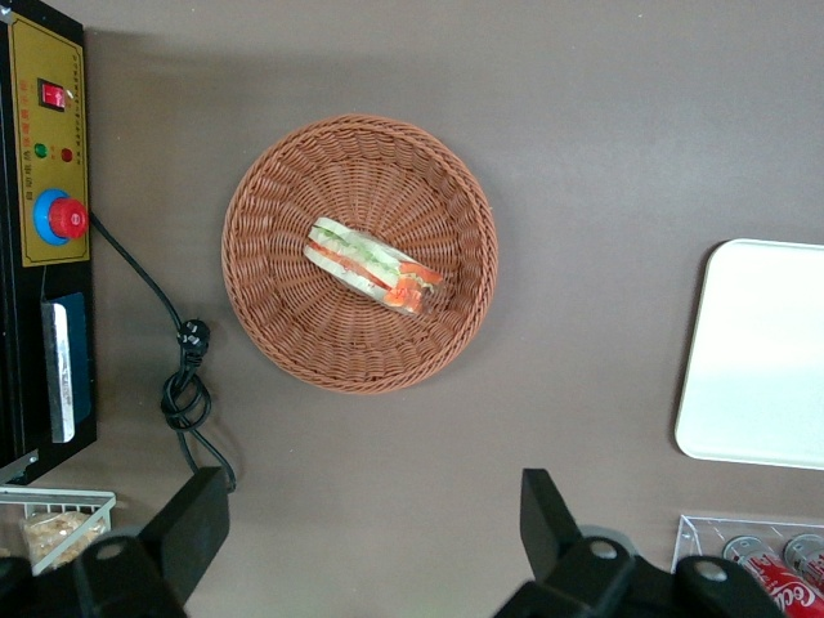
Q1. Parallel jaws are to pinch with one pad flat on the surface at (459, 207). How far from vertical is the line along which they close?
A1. About 60 degrees.

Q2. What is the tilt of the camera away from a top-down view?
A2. About 10 degrees.

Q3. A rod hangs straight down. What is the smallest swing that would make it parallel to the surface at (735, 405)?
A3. About 89 degrees.

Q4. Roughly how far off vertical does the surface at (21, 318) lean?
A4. About 4 degrees.

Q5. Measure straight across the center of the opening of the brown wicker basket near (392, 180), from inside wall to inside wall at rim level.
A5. About 27.3 cm.

